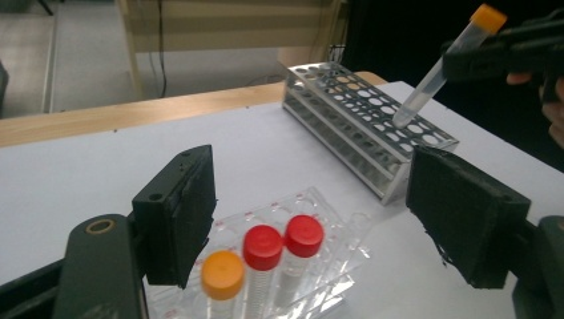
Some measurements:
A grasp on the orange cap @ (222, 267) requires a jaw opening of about 1.9 cm.
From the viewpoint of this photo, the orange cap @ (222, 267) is 13.6 cm away.
